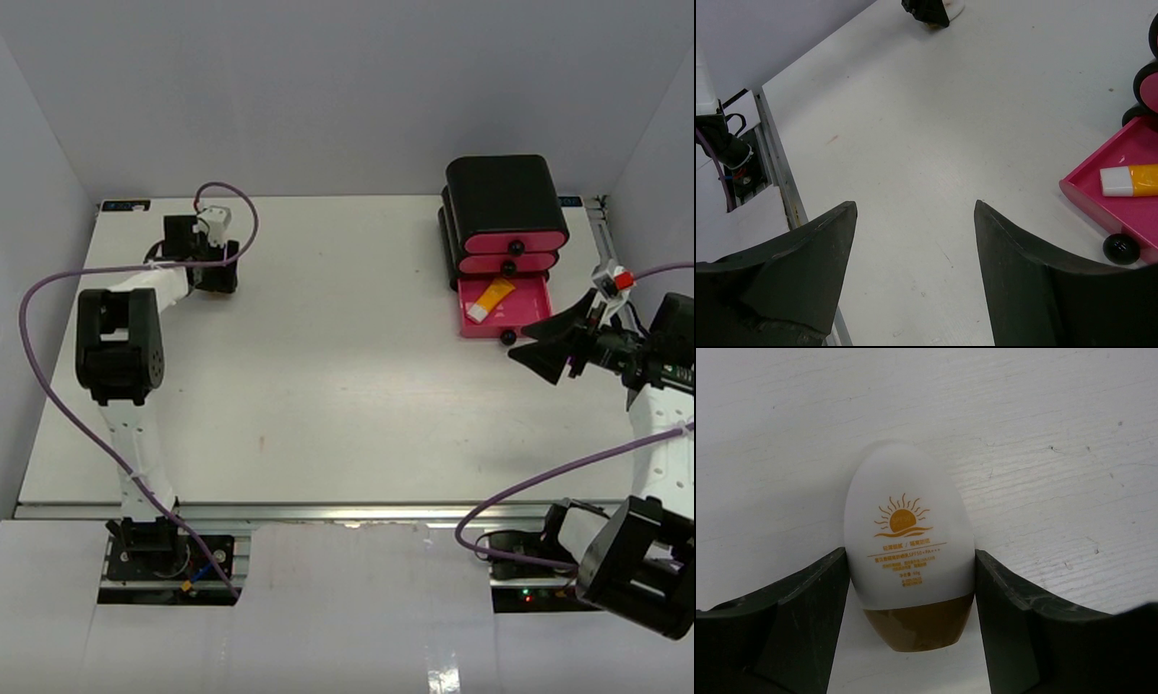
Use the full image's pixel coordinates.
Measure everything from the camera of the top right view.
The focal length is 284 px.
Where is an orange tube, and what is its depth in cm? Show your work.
Pixel: (1136, 181)
Endpoints: (1128, 166), (1130, 196)
Apparent size = √((1130 - 1128)² + (196 - 166)²) = 30 px
Real size ≈ 3.3 cm
Distance = focal length · real size / apparent size = 284 · 3.3 / 30 = 31.2 cm
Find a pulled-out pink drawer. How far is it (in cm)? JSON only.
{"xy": [1100, 205], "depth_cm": 27.9}
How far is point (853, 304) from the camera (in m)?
0.37
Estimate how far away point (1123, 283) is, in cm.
4.3
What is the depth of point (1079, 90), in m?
0.41
